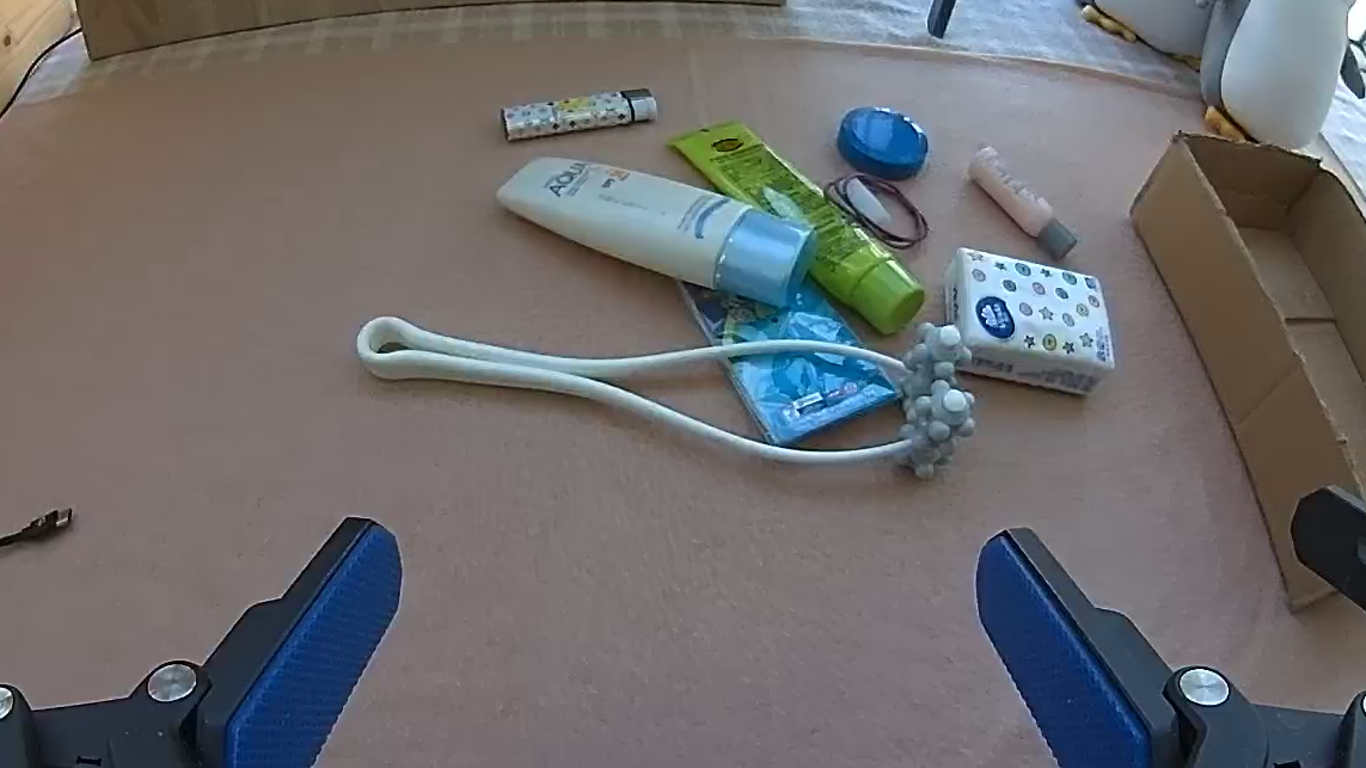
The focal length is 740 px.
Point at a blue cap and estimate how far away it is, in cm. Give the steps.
Position in the image: (767, 251)
Opposite edges: (723, 245), (805, 273)
Apparent size = √((805 - 723)² + (273 - 245)²) = 87 px
Physical size ≈ 3.5 cm
Depth = focal length · physical size / apparent size = 740 · 3.5 / 87 = 29.8 cm
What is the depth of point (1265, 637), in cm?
22.9
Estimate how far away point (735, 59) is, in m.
0.437
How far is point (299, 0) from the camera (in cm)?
43.5
